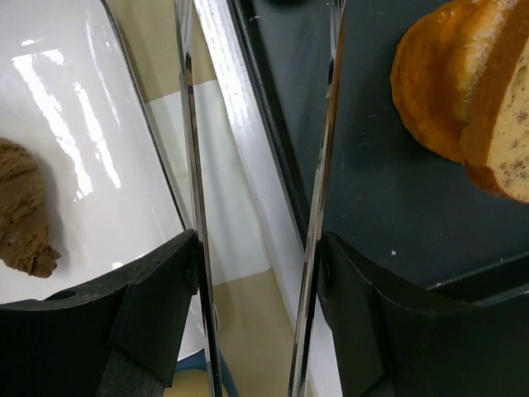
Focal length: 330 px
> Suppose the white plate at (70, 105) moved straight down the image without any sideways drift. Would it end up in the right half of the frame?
No.
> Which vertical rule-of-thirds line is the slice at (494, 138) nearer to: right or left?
Right.
